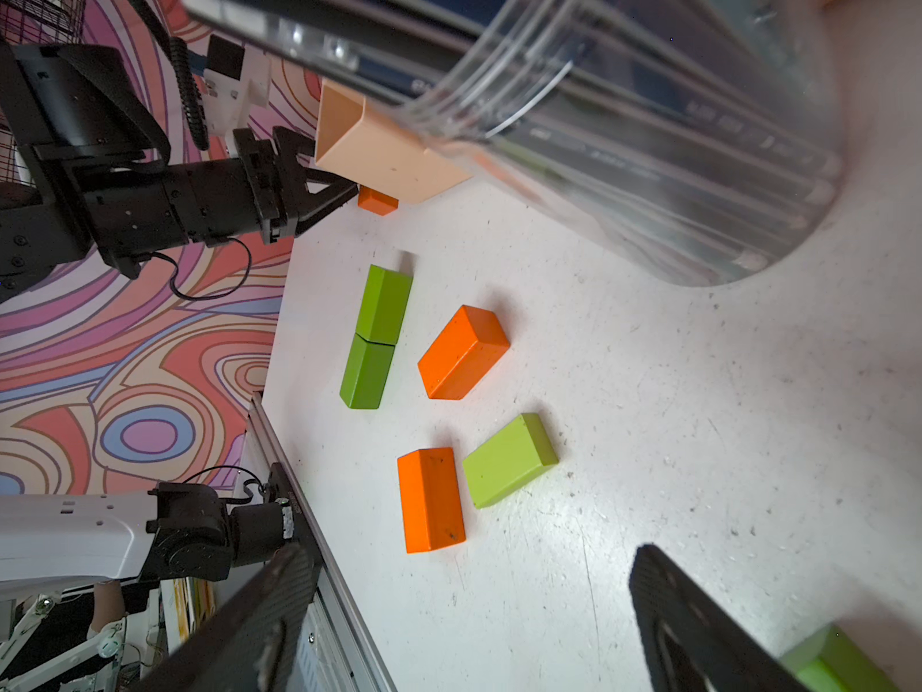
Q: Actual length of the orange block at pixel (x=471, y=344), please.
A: 0.067 metres
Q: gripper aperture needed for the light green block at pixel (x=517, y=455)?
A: 0.031 metres
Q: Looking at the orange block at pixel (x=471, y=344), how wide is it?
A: 0.039 metres
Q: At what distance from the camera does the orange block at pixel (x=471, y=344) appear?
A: 0.238 metres
